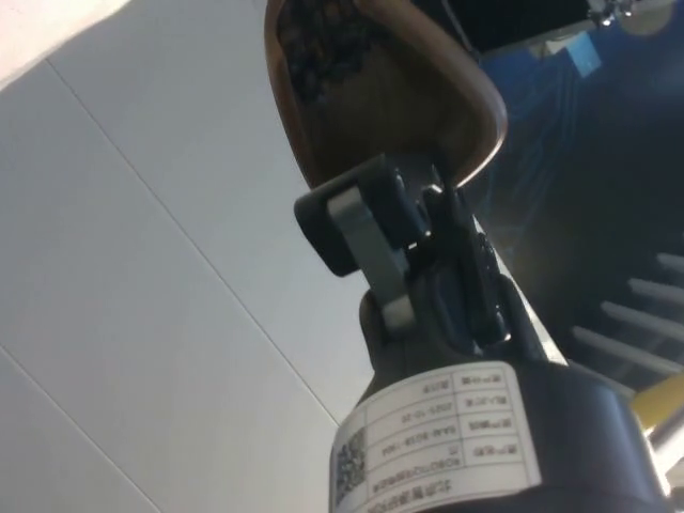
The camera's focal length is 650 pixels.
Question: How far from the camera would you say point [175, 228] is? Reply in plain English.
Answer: 1.26 m or so.

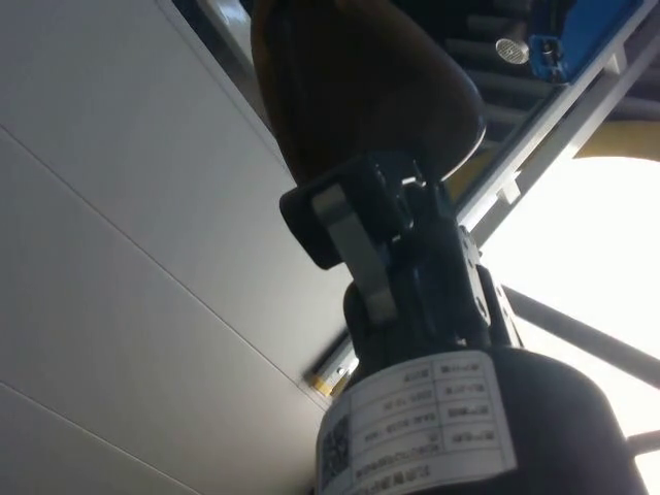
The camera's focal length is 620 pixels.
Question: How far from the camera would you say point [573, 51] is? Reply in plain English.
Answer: 2.02 m or so.

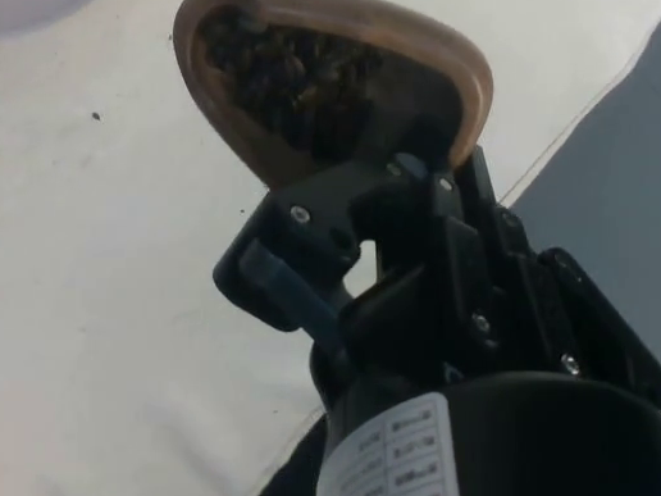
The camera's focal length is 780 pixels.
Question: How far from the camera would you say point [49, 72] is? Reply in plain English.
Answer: 0.39 m or so.

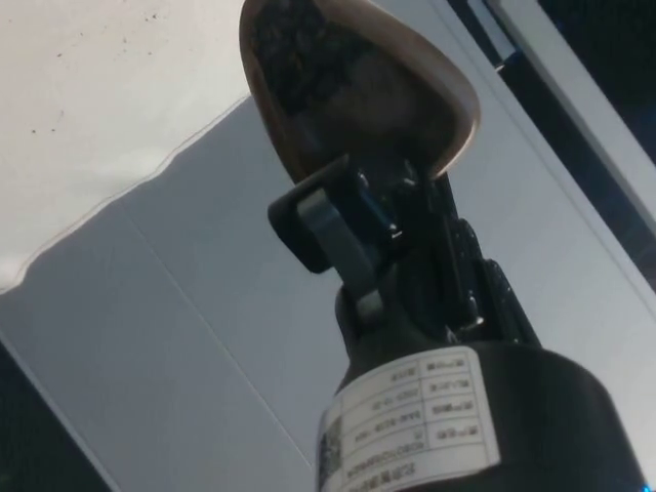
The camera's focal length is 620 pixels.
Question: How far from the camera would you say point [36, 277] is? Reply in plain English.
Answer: 1.31 m or so.

